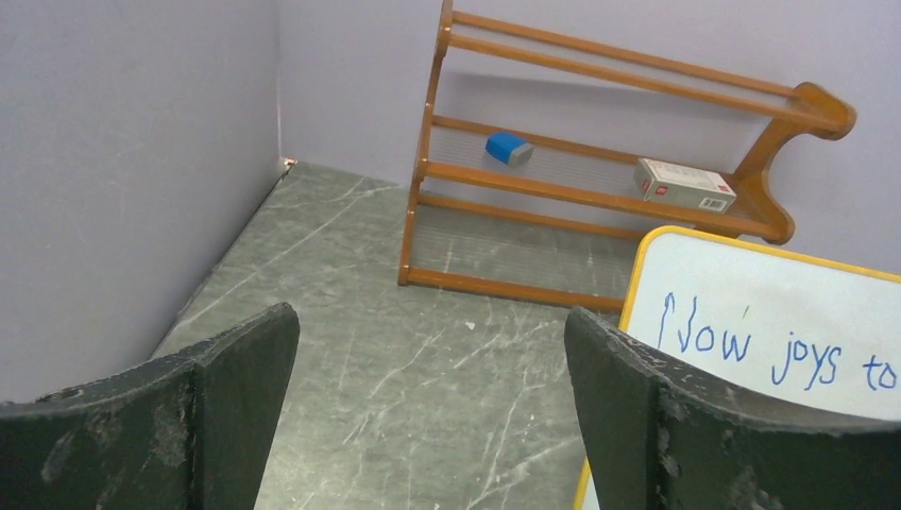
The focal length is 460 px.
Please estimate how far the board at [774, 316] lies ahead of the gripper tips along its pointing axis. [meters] 0.126 m
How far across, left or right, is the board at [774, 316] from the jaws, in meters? 0.279 m to the right
